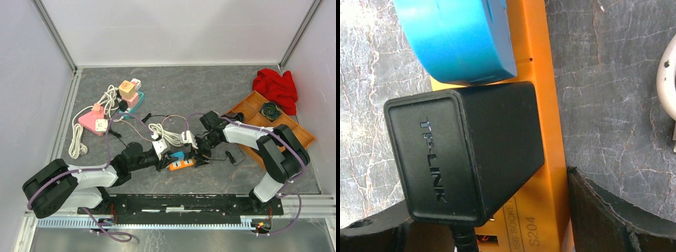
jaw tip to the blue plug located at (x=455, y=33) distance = 4.1 inches
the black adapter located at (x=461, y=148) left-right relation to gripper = left
